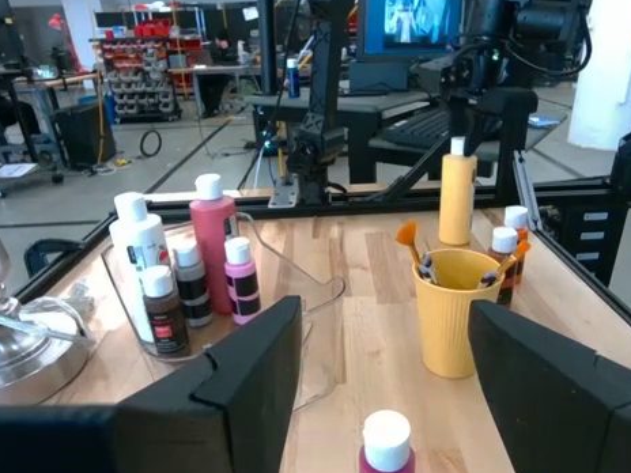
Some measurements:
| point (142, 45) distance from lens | 467.4 cm |
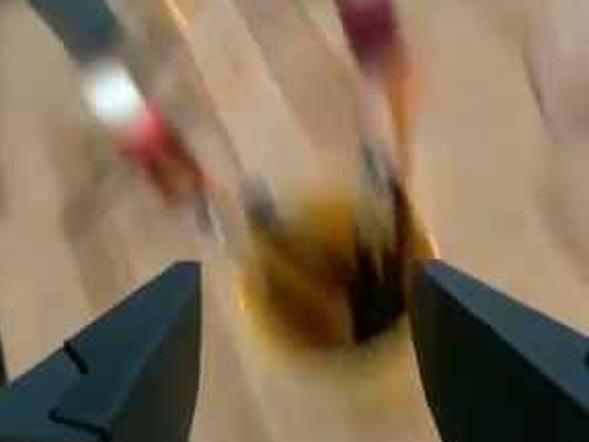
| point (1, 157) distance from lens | 47.9 cm |
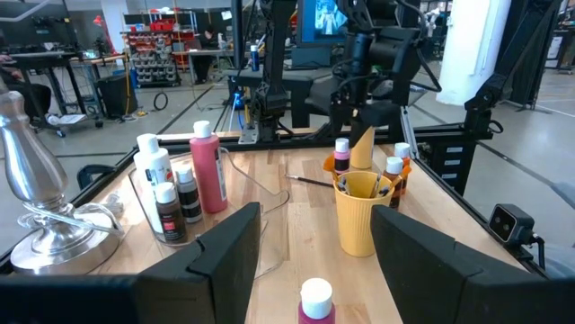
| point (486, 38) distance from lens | 310.3 cm |
